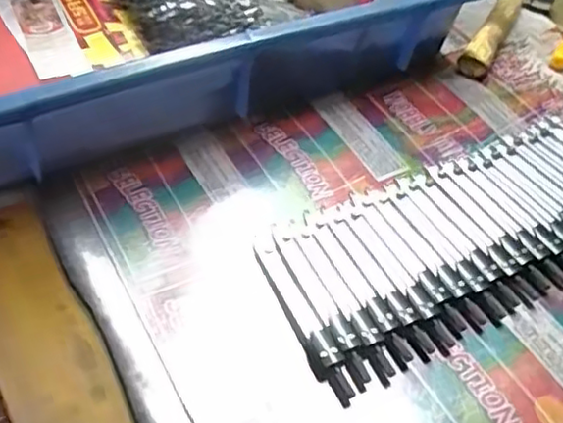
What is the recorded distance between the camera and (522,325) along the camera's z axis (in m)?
0.40

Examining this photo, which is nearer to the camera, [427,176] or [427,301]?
[427,301]

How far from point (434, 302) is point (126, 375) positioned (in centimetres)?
17.9

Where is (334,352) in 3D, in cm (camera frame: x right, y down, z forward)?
(2.8, 7.6, 36.1)

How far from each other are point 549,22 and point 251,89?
13.10 inches

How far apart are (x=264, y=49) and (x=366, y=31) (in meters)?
0.09

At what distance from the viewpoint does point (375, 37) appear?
0.49 meters

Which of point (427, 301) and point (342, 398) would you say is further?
point (427, 301)

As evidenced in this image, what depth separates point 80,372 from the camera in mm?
344

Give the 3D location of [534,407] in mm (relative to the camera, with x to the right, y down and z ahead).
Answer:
(135, 105, 365)

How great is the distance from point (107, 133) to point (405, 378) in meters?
0.23

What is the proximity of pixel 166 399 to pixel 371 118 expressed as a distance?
271mm

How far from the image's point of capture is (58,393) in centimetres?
33.6

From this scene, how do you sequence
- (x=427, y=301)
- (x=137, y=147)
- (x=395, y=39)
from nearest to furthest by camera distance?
(x=427, y=301)
(x=137, y=147)
(x=395, y=39)

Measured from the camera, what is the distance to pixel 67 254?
390mm

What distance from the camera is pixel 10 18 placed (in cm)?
52.1

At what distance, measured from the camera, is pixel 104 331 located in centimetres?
35.8

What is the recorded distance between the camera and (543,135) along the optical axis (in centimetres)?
50.5

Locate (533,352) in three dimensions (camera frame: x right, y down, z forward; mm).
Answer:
(143, 81, 389)

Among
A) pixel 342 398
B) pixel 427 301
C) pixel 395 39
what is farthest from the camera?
pixel 395 39

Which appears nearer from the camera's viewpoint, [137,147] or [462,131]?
[137,147]

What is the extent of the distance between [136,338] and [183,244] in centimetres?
7.1

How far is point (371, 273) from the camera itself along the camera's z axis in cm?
40.3
